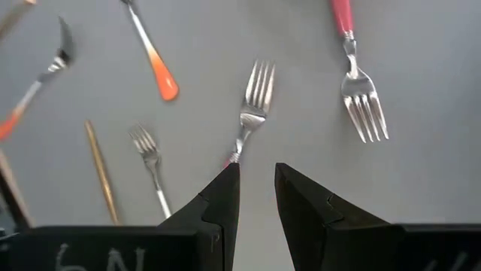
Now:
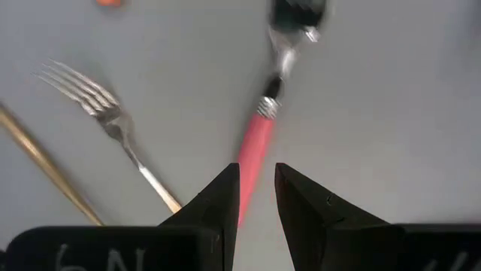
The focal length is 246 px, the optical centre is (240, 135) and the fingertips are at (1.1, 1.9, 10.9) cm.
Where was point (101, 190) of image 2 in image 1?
[128, 202]
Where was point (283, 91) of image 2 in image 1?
[245, 150]
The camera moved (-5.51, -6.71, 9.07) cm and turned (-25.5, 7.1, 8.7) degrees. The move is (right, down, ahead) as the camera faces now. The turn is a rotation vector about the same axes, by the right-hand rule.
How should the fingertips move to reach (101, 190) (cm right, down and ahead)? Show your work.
Match in image 1: (128, 202)
Lens distortion: small
Corrected for the turn = (128, 202) rotated by (25.5, -7.1, -8.7) degrees = (97, 111)
Disparity in y = 111 − 190 = -79 px
Pixels from centre = 111 − 135 = -24 px
Depth = (focal length × move down − pixels from centre × move ahead) ÷ disparity = (246 × (-6.71) − (-24) × 9.07) ÷ (-79) = (-1650.66 − (-217.68)) ÷ (-79) = -1432.98 ÷ (-79) = 18.1 cm
Right of the camera = (x − centre x) × depth ÷ focal length = (101 − 240) × 18.1 ÷ 246 = -10.2 cm
Down from the camera = (y − centre y) × depth ÷ focal length = (190 − 135) × 18.1 ÷ 246 = 4.0 cm
Offset = (right, down, depth) − fingertips = (-10.2, 4.0, 18.1) − (1.1, 1.9, 10.9) = (-11.3, 2.1, 7.2) cm
Would the fingertips close on that exact spot? no
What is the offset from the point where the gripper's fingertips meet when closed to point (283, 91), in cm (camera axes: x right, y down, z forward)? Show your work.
Match in image 1: (245, 150)
Lens distortion: small
Corrected for the turn = (245, 150) rotated by (25.5, -7.1, -8.7) degrees = (207, 37)
Disparity in x = 207 − 283 = -76 px
Pixels from centre = 207 − 240 = -33 px
Depth = (focal length × move right − pixels from centre × move ahead) ÷ disparity = (246 × (-5.51) − (-33) × 9.07) ÷ (-76) = (-1355.46 − (-299.31)) ÷ (-76) = -1056.15 ÷ (-76) = 13.9 cm
Right of the camera = (x − centre x) × depth ÷ focal length = (283 − 240) × 13.9 ÷ 246 = 2.4 cm
Down from the camera = (y − centre y) × depth ÷ focal length = (91 − 135) × 13.9 ÷ 246 = -2.5 cm
Offset = (right, down, depth) − fingertips = (2.4, -2.5, 13.9) − (1.1, 1.9, 10.9) = (1.3, -4.4, 3.0) cm
Would the fingertips close on that exact spot? no
